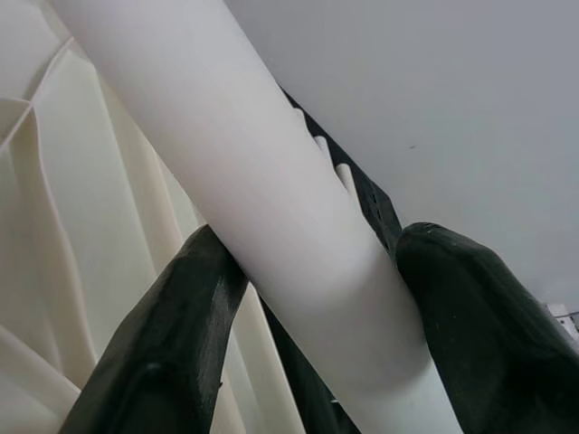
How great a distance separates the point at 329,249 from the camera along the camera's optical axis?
0.256 ft

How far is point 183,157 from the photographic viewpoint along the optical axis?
0.08m

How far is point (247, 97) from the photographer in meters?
0.08

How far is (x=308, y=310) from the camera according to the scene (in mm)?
81

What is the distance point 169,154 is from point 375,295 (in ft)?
0.17

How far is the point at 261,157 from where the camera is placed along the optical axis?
7.6 centimetres

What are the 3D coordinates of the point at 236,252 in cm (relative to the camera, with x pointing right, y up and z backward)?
(-1.2, -0.8, -8.0)

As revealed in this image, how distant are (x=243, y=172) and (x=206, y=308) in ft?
0.09

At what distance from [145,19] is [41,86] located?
0.23 m

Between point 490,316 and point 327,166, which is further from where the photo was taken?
point 327,166

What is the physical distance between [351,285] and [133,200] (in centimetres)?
22.6

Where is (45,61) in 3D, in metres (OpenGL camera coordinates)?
(-0.171, 0.107, -0.253)

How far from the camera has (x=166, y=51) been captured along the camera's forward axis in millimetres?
72

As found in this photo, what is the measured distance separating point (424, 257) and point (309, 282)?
0.081 ft

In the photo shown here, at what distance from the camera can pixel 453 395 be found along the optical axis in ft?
0.23

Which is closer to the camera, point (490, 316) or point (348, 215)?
point (490, 316)

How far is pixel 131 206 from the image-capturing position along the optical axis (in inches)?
10.25

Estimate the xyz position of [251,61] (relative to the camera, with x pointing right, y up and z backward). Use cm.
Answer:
(-0.9, 3.4, -8.1)

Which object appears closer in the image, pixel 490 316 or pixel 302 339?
pixel 490 316

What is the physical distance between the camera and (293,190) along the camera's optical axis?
7.7cm
